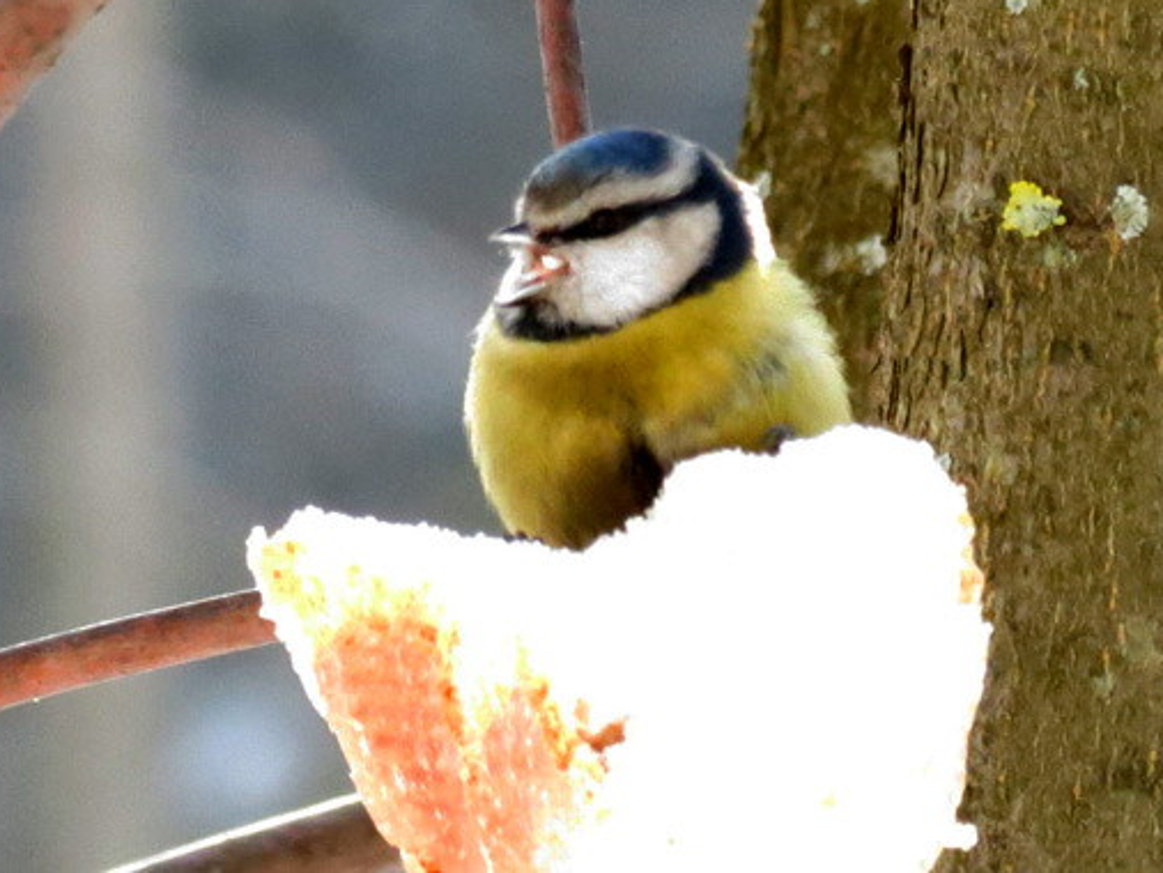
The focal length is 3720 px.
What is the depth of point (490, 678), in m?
0.29
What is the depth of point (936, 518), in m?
0.29
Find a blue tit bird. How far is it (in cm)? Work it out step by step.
Pixel: (637, 336)
Edge pixels: (536, 538), (720, 166)
Apparent size = √((720 - 536)² + (538 - 166)²) = 415 px
True size ≈ 5.3 cm
Distance from the camera = focal length · true size / apparent size = 3720 · 5.3 / 415 = 47.5 cm
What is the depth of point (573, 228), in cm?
47.2
